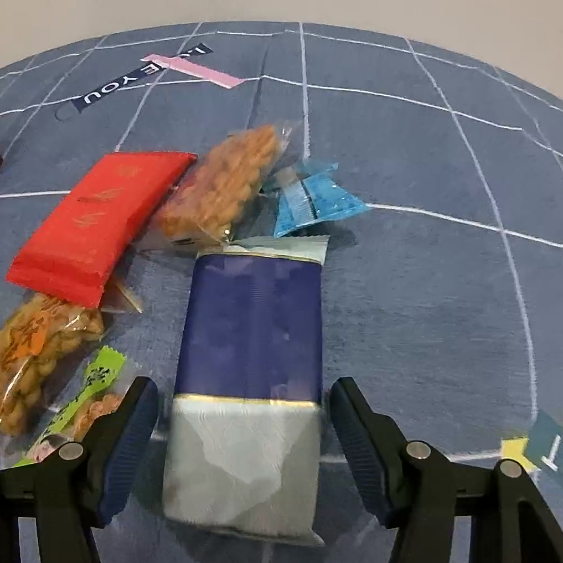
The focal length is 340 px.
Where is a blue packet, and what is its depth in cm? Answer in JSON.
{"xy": [248, 390], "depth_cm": 11.6}
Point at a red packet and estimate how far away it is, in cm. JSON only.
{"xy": [101, 218], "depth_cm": 14.7}
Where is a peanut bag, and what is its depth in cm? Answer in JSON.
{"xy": [35, 357], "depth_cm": 11.9}
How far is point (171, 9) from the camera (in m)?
0.300
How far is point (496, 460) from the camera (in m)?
0.107
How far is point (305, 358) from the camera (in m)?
0.122
